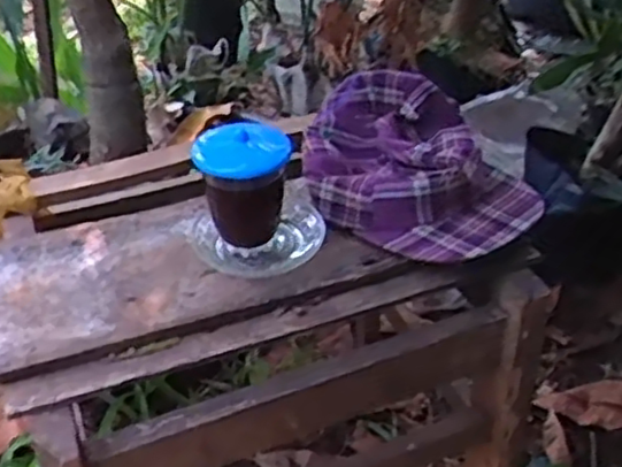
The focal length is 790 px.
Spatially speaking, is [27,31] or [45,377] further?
[27,31]

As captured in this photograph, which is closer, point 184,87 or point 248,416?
point 248,416

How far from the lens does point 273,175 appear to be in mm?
648

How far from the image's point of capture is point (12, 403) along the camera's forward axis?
1.974 ft

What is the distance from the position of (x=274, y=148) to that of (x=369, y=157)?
17.8 centimetres

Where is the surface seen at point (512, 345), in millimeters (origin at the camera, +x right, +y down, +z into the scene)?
(187, 104, 731)

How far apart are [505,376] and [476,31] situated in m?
1.565

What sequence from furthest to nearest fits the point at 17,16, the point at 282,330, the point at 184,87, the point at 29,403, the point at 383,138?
the point at 184,87 > the point at 17,16 > the point at 383,138 > the point at 282,330 > the point at 29,403

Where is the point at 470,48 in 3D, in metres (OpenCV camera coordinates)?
(0.420, -0.485, 2.071)

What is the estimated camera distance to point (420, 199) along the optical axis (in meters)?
0.728

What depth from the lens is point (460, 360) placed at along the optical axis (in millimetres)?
741

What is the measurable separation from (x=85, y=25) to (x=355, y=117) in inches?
18.60

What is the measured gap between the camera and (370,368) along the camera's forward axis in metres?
0.681

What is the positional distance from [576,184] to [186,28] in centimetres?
108.0

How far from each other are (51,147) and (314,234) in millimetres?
698

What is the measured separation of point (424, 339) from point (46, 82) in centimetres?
93.7

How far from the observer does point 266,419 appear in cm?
66.0

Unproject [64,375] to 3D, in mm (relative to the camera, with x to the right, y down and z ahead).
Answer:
(-190, 110, 615)

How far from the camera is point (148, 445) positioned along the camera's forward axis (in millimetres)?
622

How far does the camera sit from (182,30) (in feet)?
6.610

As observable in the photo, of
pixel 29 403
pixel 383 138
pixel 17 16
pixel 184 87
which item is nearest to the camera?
pixel 29 403

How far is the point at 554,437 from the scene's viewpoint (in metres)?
1.125
